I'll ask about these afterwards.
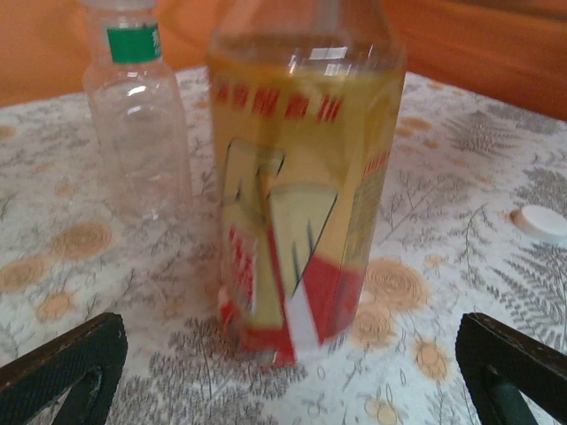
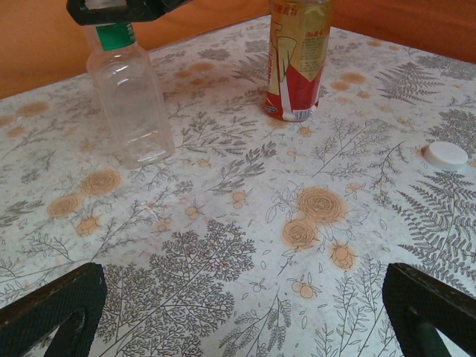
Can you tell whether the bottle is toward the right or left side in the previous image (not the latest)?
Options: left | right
left
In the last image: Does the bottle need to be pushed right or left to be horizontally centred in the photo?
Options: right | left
right
